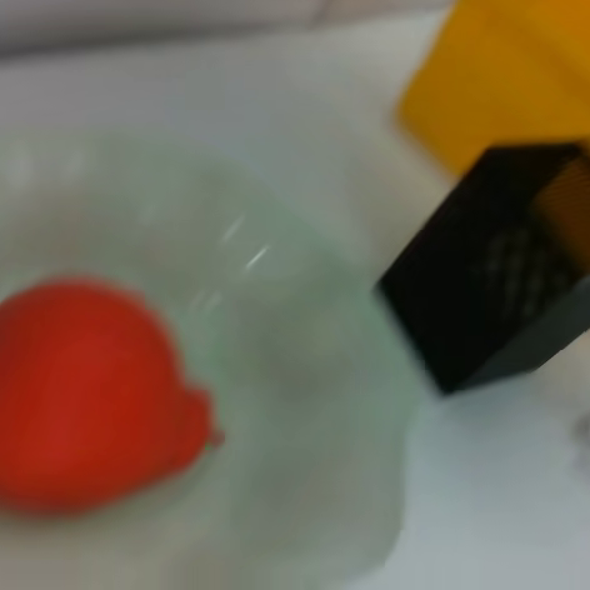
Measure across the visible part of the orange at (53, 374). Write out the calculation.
True size ≈ 7.8 cm
Edges: (15, 295), (113, 500)
Apparent size = sqrt((113 - 15)^2 + (500 - 295)^2) = 227 px
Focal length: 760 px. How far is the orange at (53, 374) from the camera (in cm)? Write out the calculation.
Depth = focal length * true size / apparent size = 760 * 7.8 / 227 = 26.1 cm
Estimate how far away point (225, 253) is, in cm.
35.7
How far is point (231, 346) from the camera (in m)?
0.342
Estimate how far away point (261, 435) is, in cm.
32.1
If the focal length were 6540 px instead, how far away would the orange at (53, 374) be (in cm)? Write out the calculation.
Depth = focal length * true size / apparent size = 6540 * 7.8 / 227 = 224.7 cm
